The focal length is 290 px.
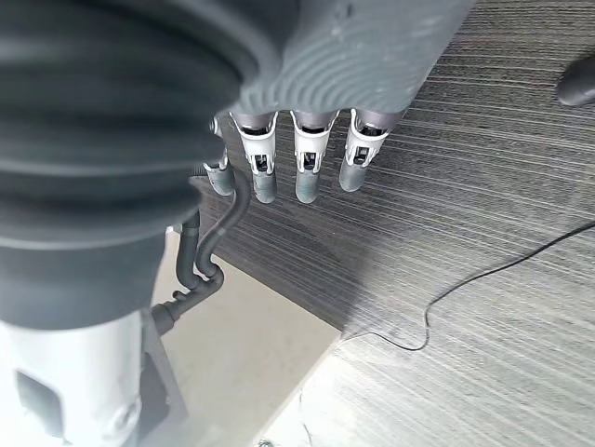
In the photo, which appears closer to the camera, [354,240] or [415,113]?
[415,113]

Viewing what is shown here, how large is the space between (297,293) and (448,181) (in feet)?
2.351

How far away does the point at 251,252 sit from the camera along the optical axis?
1.263m

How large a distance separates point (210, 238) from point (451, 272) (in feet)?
1.922

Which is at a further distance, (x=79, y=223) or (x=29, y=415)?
(x=29, y=415)

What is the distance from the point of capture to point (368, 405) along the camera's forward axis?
3.917ft

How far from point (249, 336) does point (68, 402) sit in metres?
1.000

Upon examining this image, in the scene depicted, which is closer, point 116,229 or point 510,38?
point 116,229

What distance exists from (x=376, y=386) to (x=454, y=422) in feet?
0.860

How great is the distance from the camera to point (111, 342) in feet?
0.197

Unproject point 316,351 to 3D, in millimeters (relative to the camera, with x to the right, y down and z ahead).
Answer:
(112, 378, 978)

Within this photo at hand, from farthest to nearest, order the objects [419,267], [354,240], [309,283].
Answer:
[309,283] → [354,240] → [419,267]

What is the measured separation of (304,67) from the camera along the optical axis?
0.232 ft

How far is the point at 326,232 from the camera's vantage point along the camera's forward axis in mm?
912

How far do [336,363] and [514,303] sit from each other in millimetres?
748

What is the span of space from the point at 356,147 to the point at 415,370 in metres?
0.970

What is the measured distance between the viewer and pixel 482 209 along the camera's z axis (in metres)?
0.600

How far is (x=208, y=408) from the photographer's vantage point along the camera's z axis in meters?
0.818

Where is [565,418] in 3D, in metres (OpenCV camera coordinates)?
(0.660, 0.421, 0.666)

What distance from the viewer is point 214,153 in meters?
0.061

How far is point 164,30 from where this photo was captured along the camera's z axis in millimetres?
44

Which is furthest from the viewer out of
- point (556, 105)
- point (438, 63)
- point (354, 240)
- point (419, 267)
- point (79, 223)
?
point (354, 240)

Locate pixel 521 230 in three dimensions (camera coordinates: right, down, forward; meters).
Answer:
(0.464, -0.015, 0.571)
